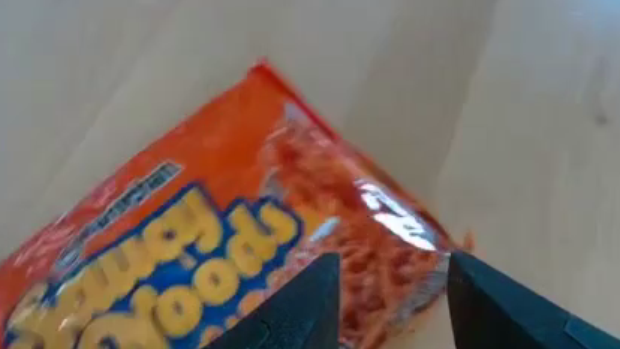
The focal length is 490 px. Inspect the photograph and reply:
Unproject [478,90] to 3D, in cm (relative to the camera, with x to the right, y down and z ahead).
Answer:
(8.0, -3.9, 22.3)

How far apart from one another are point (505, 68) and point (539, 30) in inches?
1.31

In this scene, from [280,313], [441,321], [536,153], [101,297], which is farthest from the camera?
[536,153]

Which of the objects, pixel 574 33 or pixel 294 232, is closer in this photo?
pixel 294 232

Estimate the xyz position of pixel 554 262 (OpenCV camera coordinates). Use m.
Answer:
(0.102, 0.037, 0.193)

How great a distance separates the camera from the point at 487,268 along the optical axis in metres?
0.093

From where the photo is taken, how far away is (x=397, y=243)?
0.519 feet

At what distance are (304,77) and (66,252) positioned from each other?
11.9cm

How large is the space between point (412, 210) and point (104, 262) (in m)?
0.102

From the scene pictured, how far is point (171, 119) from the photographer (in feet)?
0.684

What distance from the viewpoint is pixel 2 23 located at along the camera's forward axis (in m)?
0.222

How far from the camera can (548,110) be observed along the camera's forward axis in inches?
8.73

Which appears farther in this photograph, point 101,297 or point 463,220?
point 463,220

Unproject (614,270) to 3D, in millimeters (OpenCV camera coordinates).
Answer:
(128, 40, 193)

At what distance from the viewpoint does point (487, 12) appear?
0.242 metres

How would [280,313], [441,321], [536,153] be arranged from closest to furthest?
[280,313] < [441,321] < [536,153]

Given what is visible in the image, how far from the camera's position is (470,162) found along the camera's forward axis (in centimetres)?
20.9

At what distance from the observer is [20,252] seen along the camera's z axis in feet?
0.542

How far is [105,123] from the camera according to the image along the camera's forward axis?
0.206m

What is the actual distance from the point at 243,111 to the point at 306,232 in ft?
0.181

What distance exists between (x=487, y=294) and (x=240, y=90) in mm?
135

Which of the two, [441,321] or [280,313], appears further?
[441,321]

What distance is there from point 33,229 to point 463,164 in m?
0.173
